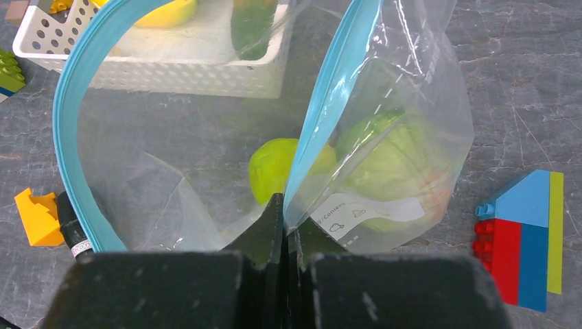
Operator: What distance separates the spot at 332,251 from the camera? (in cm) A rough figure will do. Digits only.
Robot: 8
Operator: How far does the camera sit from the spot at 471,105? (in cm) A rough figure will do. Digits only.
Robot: 30
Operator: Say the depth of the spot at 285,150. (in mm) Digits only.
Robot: 246
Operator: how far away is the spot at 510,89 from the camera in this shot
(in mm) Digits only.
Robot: 297
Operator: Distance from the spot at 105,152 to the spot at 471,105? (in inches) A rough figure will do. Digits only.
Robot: 16
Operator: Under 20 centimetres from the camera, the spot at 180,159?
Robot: No
